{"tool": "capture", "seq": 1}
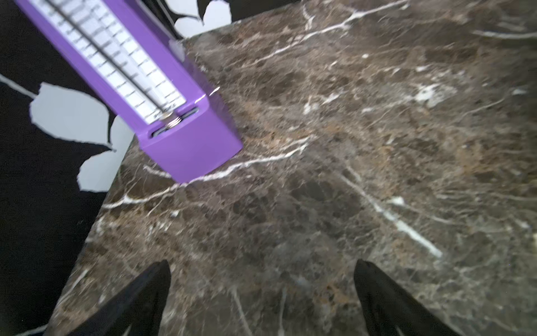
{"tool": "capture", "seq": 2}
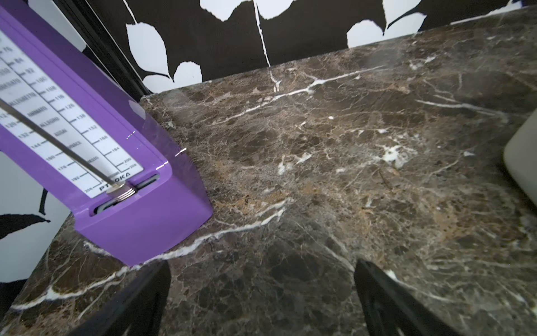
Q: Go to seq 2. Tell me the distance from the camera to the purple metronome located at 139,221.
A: approximately 16.3 cm
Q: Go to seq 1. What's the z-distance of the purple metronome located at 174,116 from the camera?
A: approximately 19.0 cm
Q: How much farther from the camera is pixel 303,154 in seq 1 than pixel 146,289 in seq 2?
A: 11.6 cm
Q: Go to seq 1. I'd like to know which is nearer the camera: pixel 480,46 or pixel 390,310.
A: pixel 390,310
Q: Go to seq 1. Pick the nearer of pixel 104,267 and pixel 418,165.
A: pixel 418,165
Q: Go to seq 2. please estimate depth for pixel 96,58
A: approximately 36.1 cm
